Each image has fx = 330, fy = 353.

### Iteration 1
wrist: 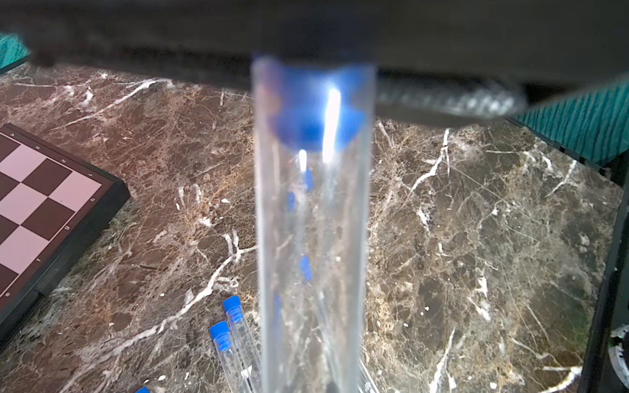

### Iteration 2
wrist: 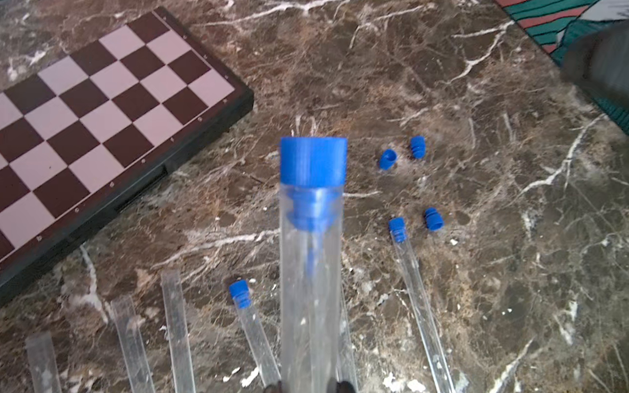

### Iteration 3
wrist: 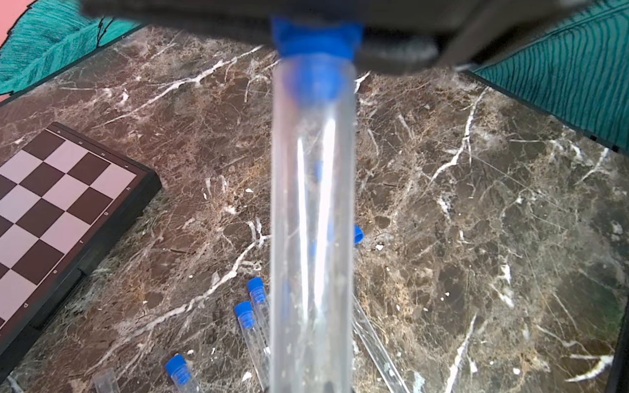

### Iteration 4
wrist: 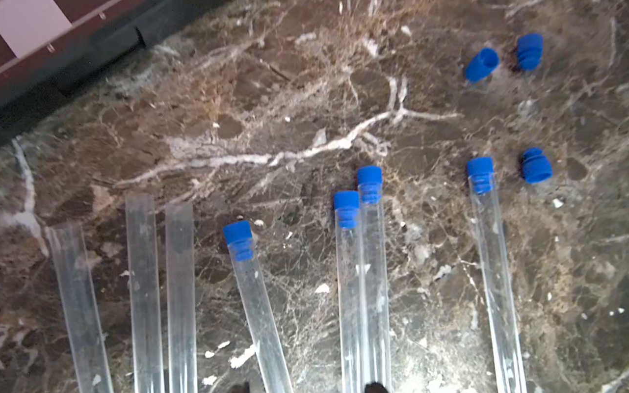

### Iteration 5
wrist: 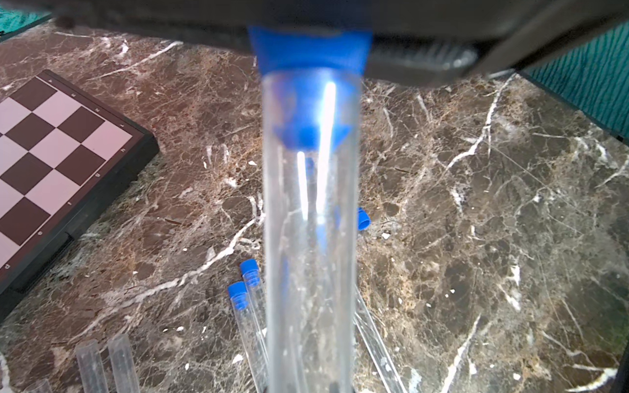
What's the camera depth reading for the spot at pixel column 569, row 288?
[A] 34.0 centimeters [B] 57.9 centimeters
A
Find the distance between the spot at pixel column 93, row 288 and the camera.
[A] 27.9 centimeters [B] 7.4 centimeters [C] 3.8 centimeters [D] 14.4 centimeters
A
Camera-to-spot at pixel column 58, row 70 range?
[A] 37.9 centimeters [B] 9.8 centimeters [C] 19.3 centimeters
A
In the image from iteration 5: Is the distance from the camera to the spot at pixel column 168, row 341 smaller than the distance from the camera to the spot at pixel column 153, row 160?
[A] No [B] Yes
B
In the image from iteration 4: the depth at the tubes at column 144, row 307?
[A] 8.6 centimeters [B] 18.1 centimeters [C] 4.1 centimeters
B
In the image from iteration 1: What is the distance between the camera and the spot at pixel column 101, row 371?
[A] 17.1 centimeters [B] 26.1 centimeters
B
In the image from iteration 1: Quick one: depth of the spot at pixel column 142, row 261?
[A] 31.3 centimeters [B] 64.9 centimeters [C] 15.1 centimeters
A
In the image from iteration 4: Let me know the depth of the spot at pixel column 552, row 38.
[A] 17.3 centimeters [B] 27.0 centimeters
B
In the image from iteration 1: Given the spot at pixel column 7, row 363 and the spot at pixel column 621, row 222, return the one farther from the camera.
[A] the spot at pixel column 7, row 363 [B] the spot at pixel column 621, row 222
B
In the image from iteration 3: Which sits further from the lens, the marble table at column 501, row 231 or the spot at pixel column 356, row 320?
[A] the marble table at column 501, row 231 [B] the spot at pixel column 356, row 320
A
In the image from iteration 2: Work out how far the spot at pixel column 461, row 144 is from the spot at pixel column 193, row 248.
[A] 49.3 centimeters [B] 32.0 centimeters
B
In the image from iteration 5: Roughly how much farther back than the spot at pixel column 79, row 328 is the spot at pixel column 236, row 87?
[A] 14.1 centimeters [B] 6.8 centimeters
A
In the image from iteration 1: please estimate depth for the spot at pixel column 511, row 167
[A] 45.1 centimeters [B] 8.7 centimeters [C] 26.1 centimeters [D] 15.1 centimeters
A
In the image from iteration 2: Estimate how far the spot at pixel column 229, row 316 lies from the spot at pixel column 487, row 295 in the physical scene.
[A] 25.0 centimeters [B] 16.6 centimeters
A
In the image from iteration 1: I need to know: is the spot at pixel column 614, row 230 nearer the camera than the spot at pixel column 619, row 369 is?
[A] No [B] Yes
A
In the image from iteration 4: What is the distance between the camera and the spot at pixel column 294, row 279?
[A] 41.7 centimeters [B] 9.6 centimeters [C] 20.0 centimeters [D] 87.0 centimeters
C
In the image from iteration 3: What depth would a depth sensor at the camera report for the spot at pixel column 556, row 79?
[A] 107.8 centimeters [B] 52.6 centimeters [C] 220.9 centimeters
B
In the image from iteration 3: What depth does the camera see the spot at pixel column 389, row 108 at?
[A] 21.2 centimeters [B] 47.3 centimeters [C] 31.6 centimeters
B
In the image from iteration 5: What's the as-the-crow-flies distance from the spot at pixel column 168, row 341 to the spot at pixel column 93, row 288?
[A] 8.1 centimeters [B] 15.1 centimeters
A
